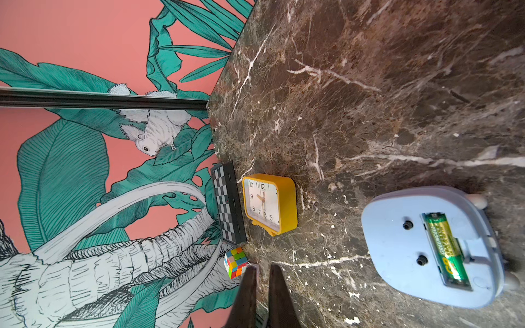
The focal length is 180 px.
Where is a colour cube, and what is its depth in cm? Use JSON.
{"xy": [236, 261], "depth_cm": 57.0}
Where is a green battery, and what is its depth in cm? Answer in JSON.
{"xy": [449, 256], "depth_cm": 15.0}
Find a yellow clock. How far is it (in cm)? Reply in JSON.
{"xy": [268, 192], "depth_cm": 37.8}
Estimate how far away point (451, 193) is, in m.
0.15
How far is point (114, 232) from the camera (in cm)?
55.4
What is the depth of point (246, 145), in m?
0.50
